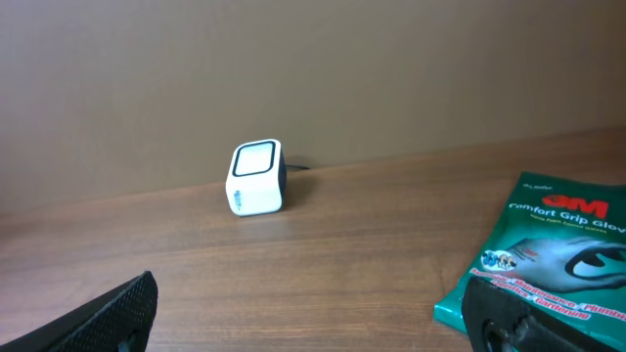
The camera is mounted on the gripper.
Query: which is deeper the surface at 235,198 or the surface at 461,143
Result: The surface at 461,143 sits farther back.
Query: distance from camera to the surface at 295,151? In metres, please.
Result: Close to 0.639m.
Query: Depth-wise, the surface at 355,177 or the surface at 175,196: which comes first?
Result: That's the surface at 355,177.
Query: Which lies at the greater depth: the surface at 403,224 or the surface at 302,295?
Result: The surface at 403,224 sits farther back.
